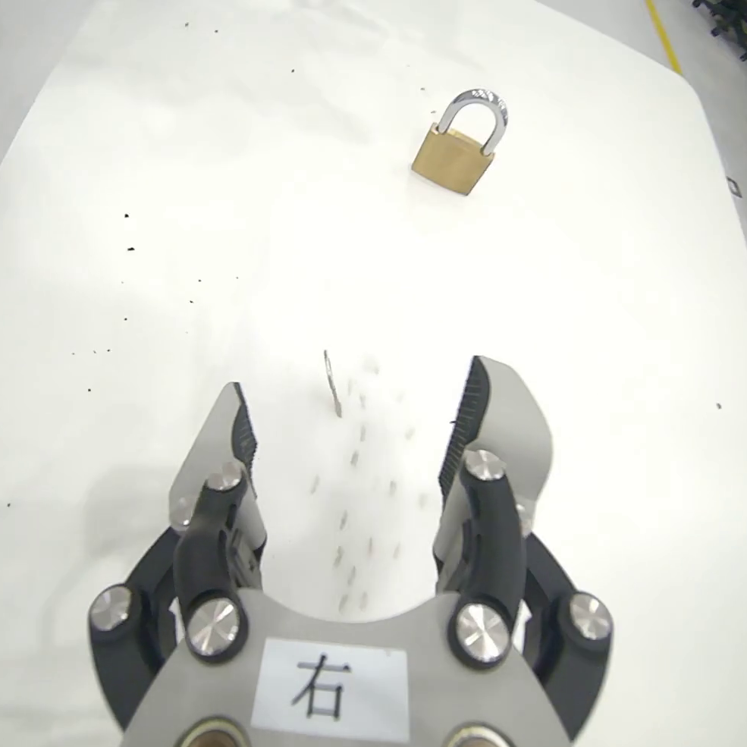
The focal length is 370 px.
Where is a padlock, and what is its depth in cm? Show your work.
Location: (450, 159)
Edges: (436, 123), (493, 152)
Span in the image = √((493 − 436)² + (152 − 123)²) = 64 px
True span ≈ 3.9 cm
Depth = focal length × true span / span in the image = 370 × 3.9 / 64 = 22.5 cm
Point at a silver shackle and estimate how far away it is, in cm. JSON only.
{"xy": [477, 95], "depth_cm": 19.6}
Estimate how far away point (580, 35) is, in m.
0.334
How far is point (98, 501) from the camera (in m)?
0.158
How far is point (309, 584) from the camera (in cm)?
16.4
